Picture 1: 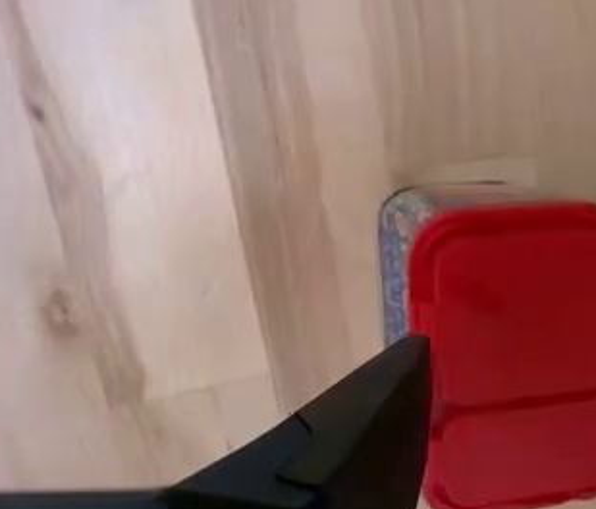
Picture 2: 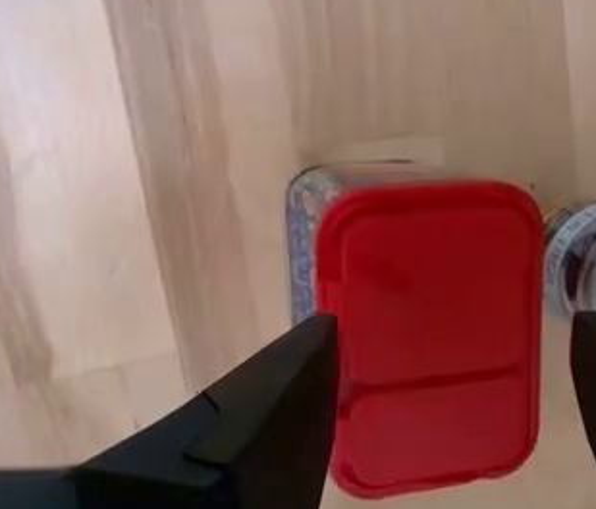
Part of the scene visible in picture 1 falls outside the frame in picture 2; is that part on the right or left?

left

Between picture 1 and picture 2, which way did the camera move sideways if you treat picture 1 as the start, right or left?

right

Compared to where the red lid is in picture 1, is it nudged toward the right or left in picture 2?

left

